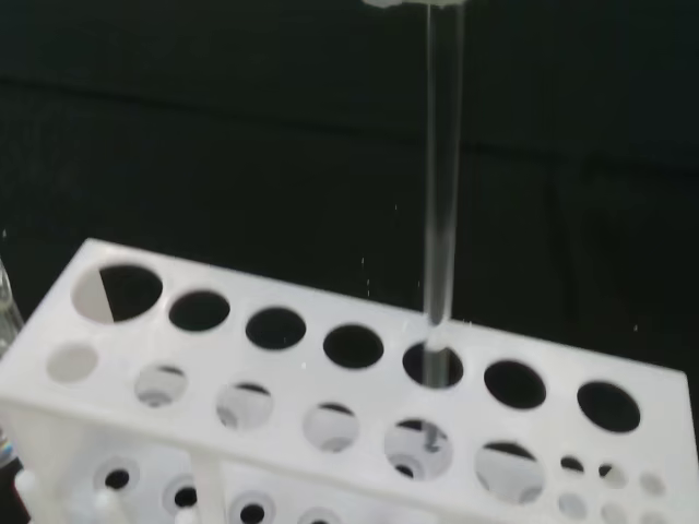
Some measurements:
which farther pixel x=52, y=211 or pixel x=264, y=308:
pixel x=52, y=211
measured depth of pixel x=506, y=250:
40 cm
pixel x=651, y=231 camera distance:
42 cm
